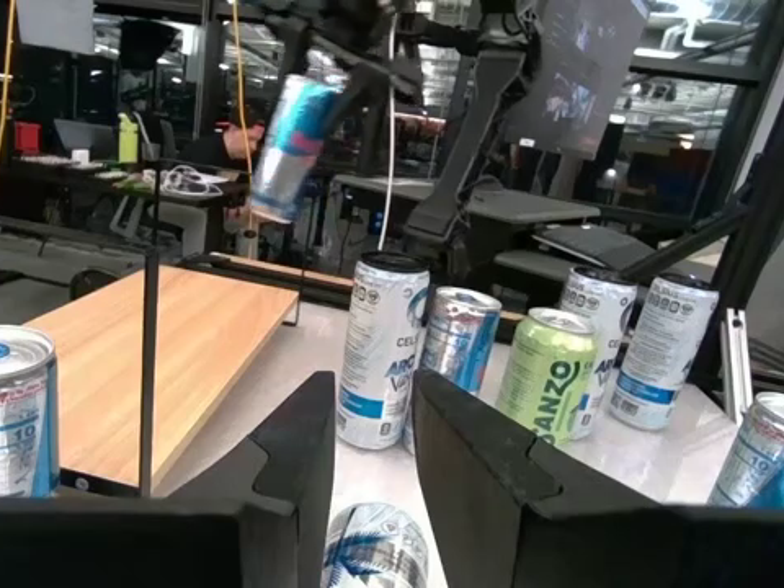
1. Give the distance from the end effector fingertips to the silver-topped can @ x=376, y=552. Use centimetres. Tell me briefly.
The distance from the fingertips to the silver-topped can @ x=376, y=552 is 17.1 centimetres.
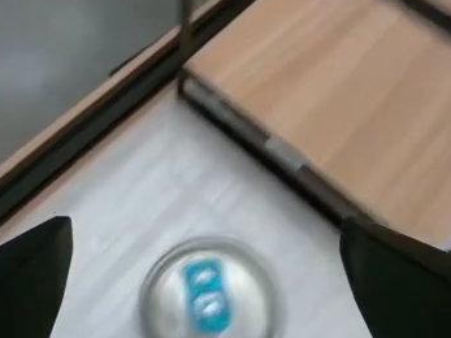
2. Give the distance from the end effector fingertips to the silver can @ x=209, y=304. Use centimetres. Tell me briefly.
The distance from the fingertips to the silver can @ x=209, y=304 is 17.6 centimetres.
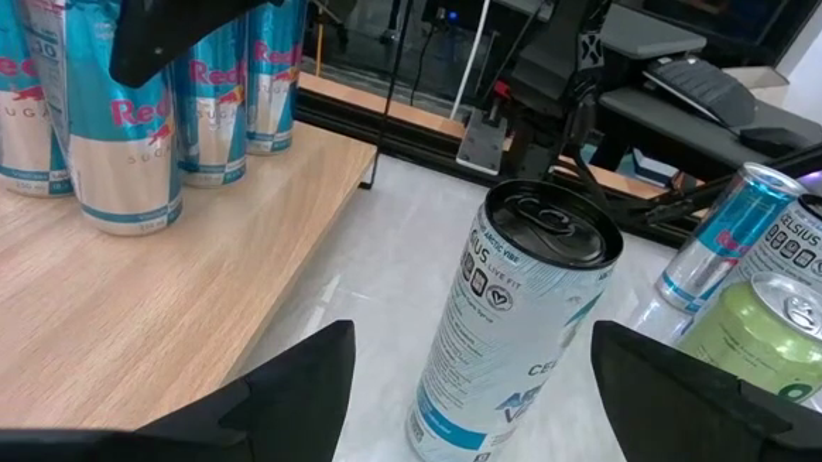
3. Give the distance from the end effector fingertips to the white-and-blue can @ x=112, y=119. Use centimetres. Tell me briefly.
The distance from the fingertips to the white-and-blue can @ x=112, y=119 is 21.2 centimetres.
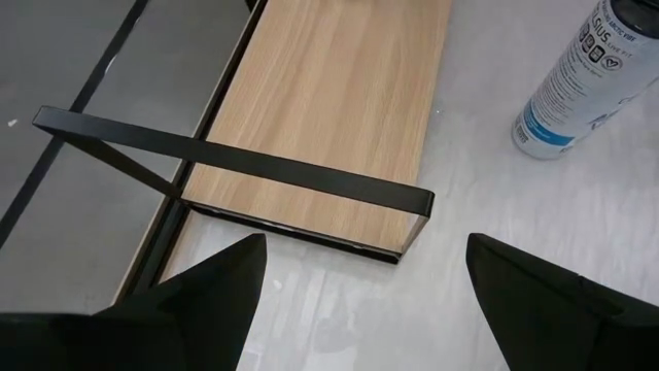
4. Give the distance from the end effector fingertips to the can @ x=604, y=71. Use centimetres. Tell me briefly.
The distance from the fingertips to the can @ x=604, y=71 is 20.8 centimetres.
